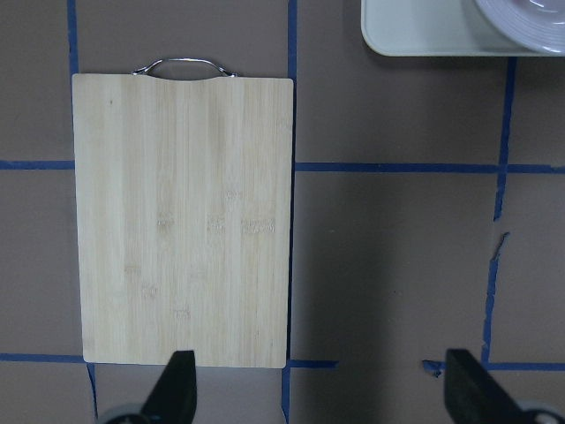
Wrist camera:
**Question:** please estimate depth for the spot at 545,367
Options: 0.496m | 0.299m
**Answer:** 0.496m

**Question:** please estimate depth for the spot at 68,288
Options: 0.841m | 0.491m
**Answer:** 0.491m

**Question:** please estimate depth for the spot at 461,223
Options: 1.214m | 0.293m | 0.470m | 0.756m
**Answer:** 0.470m

